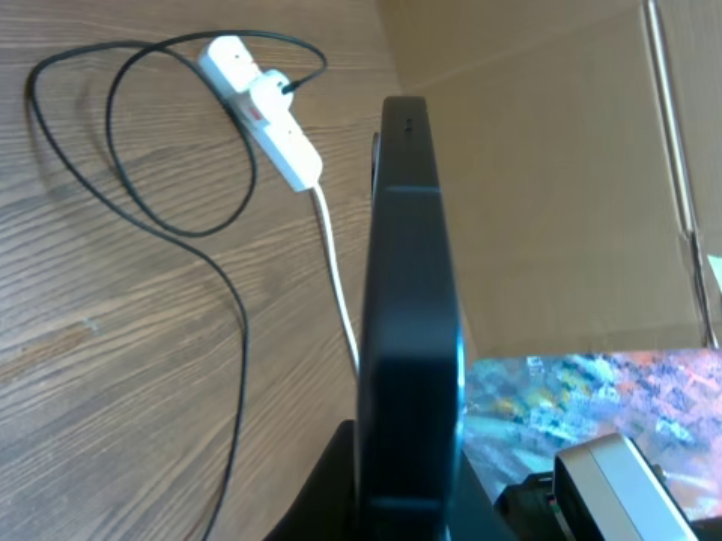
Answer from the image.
**Compare the surface at [285, 499] with the surface at [483, 424]: which one is closer to the camera?
A. the surface at [285, 499]
B. the surface at [483, 424]**
A

**Need depth of the surface at [524, 226] from the camera.
A. 170.2 centimetres
B. 54.0 centimetres
C. 95.9 centimetres
D. 302.2 centimetres**
C

**Which has the larger depth value, the surface at [471, 418] or the surface at [507, 254]?
A. the surface at [507, 254]
B. the surface at [471, 418]**
B

**Find the distance between the surface at [597, 343] and the camera.
A. 188.4 centimetres
B. 96.2 centimetres**
B

**How far apart, point to point, are the surface at [507, 254] and the surface at [483, 424]?
A. 22.6 centimetres
B. 44.1 centimetres**
B

**Judge whether the surface at [543, 238] lies more than 200 centimetres away from the camera.
A. No
B. Yes**
A

